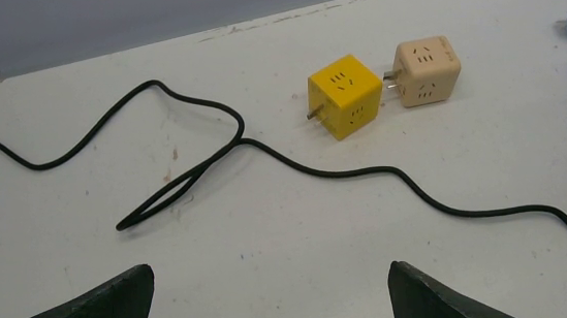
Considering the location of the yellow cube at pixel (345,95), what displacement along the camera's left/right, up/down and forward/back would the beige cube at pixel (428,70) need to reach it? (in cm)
9.2 centimeters left; 3.1 centimeters down; 1.3 centimeters back

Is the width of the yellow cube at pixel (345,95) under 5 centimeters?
no

